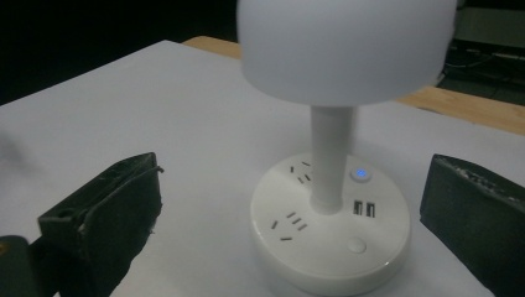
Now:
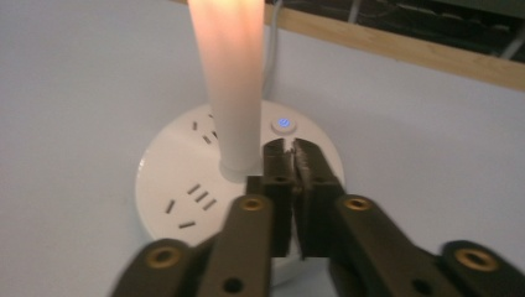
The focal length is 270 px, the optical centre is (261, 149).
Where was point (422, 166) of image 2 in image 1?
hidden
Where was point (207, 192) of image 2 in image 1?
[300, 218]
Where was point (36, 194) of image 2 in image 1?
[180, 206]
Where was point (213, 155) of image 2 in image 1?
[305, 192]
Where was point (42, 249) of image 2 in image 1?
[184, 243]
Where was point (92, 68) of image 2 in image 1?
[214, 119]
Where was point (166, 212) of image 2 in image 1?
[271, 228]
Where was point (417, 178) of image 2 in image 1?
hidden
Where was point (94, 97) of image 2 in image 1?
[216, 141]
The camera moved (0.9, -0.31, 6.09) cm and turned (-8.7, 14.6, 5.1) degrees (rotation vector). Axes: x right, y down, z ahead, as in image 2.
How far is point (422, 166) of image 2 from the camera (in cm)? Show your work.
In image 1: hidden, so can't triangulate
Estimated depth ≈ 19.4 cm
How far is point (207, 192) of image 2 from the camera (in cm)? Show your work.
In image 1: (300, 218)
Lens distortion: small
With the camera's turn undone = (300, 218) rotated by (8.7, -14.6, -5.1) degrees = (235, 175)
Disparity in x = 235 − 207 = 28 px
Pixels from centre = 235 − 261 = -26 px
Depth = (focal length × move right − pixels from centre × move ahead) ÷ disparity = (270 × 0.9 − (-26) × 6.09) ÷ 28 = (243 − (-158.34)) ÷ 28 = 401.34 ÷ 28 = 14.3 cm
